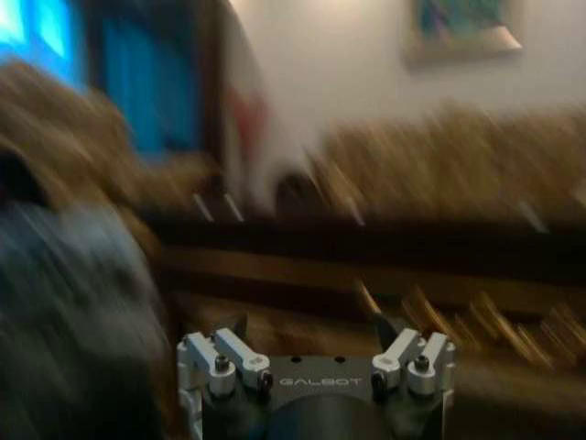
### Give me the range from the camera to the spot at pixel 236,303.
66.2 cm

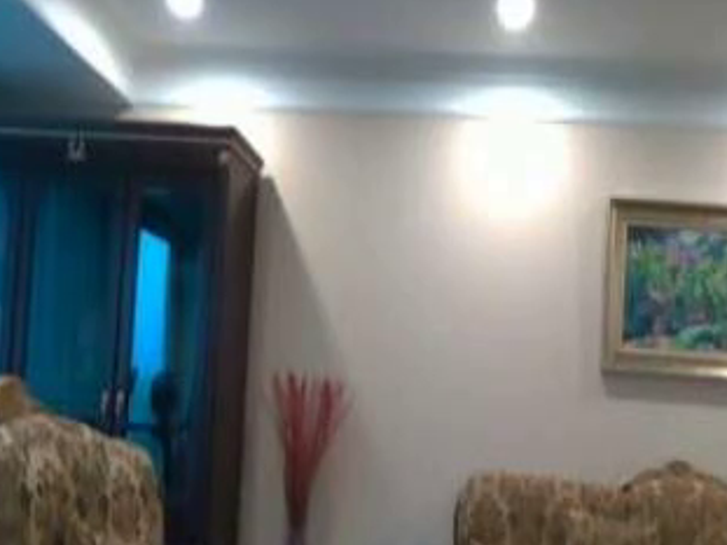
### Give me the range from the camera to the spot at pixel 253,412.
396.5 cm

